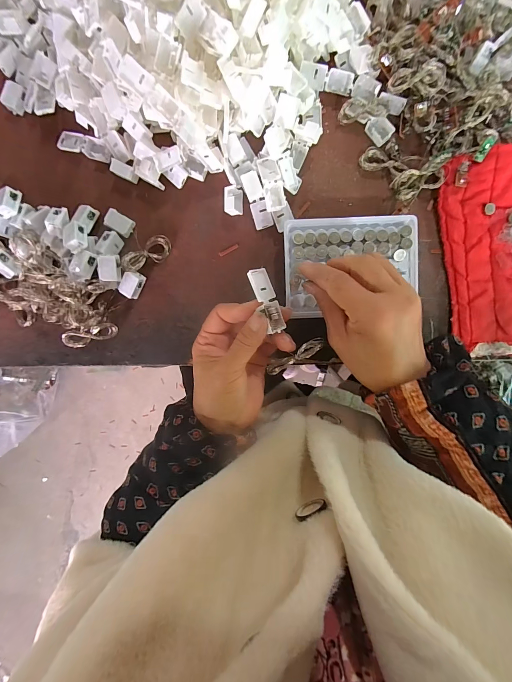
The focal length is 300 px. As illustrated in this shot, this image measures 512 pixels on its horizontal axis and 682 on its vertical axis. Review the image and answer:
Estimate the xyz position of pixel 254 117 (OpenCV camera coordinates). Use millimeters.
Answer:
(-2, -217, 291)

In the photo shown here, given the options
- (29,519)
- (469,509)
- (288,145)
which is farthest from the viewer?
(29,519)

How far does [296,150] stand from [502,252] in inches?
9.48

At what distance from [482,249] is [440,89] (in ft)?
0.531

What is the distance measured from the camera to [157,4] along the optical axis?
262 millimetres

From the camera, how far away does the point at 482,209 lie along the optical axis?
31.1 cm

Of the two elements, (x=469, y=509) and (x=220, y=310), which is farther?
(x=220, y=310)

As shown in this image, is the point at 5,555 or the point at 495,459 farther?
the point at 5,555

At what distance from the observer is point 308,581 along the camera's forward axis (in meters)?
0.150

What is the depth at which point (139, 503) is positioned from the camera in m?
0.281

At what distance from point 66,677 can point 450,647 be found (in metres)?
0.178

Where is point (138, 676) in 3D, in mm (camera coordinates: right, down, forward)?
(-59, 169, 150)

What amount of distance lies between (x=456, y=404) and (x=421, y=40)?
34.1 cm

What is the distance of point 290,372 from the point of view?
2.779ft

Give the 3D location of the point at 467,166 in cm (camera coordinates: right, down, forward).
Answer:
(21.5, -17.7, 30.4)

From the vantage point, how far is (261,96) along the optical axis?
28.1 centimetres

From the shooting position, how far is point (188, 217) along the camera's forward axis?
12.93 inches

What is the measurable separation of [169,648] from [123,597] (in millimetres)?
38

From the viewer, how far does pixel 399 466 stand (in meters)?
0.233

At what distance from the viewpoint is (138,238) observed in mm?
323

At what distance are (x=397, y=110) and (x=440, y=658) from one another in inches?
16.43

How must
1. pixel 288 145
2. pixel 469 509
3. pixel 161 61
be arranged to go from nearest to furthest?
pixel 469 509
pixel 161 61
pixel 288 145

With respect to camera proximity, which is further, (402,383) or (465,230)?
(465,230)
